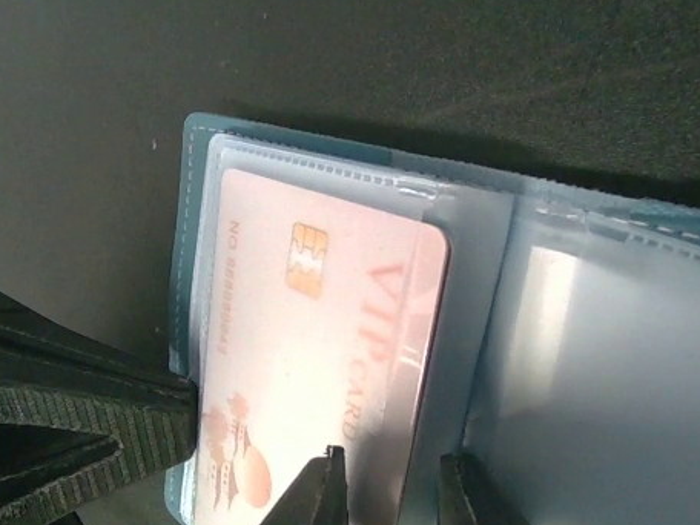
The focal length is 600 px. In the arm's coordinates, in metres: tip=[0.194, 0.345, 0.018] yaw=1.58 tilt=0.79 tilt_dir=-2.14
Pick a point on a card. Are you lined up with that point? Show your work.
Card: at (327, 283)
Spot straight below the gripper: (392, 487)
Error right in the image: about -0.008 m
Error up in the image: about 0.032 m
Image right, in the arm's axes = (cos(yaw), sin(yaw)) = (cos(1.58), sin(1.58)) = (-0.009, 1.000)
Image up, in the arm's axes = (-sin(yaw), cos(yaw)) = (-1.000, -0.009)
Move = error right * image right + error up * image up = -0.008 * (-0.009, 1.000) + 0.032 * (-1.000, -0.009) = (-0.032, -0.008) m
New position = tip + move = (0.194, 0.345) + (-0.032, -0.008) = (0.162, 0.337) m
Distance to move = sqrt((-0.032)^2 + (-0.008)^2) = 0.033 m
Lined up (within 0.02 m)? 0.033 >= 0.02, so no
